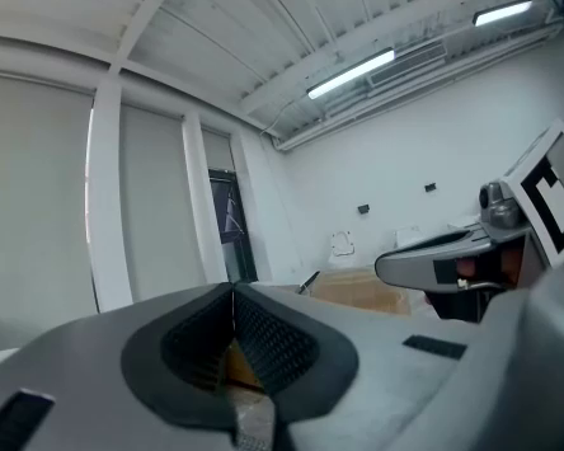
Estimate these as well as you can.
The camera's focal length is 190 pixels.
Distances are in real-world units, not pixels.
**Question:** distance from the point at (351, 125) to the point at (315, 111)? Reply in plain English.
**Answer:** Straight line: 0.68 m.

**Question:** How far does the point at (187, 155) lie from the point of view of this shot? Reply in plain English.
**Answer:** Roughly 1.79 m.

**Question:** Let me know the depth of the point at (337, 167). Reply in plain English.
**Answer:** The camera is 3.36 m from the point at (337, 167).

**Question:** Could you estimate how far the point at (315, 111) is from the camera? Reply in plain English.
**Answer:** Close to 3.06 m.

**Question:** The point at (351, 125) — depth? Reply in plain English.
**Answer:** Roughly 3.14 m.

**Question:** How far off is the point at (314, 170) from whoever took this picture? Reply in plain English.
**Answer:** Somewhere near 3.52 m.

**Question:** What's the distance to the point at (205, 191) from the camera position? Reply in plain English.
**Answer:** Estimated at 1.76 m.

